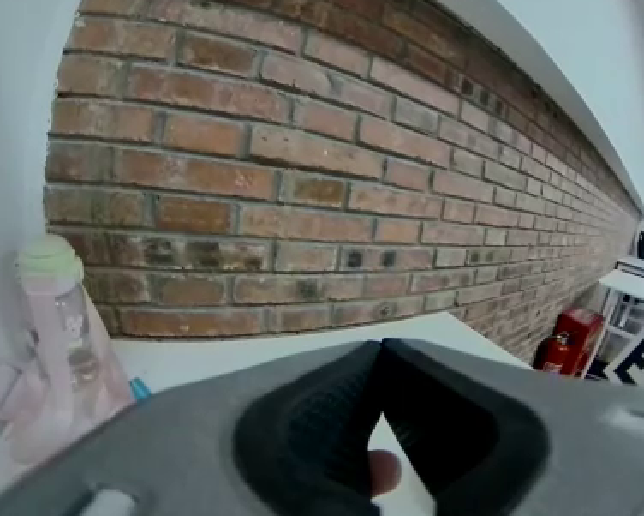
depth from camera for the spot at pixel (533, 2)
24.8 centimeters.

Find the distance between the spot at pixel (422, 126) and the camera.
44.1 centimeters.

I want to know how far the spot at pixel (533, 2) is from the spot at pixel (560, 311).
154.2 centimeters.

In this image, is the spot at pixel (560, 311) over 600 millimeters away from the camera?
Yep.

